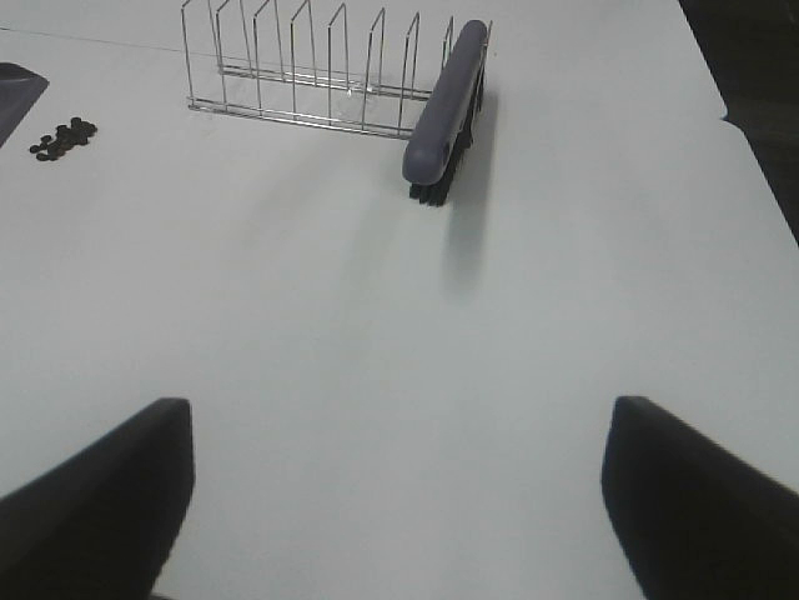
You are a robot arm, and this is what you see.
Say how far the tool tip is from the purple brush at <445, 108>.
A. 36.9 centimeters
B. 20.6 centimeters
A. 36.9 centimeters
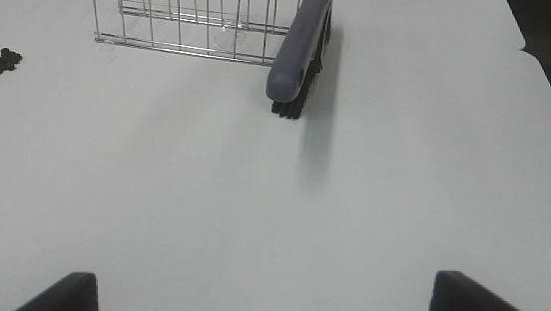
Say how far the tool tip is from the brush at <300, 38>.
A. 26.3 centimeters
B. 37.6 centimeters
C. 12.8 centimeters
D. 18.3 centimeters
B. 37.6 centimeters
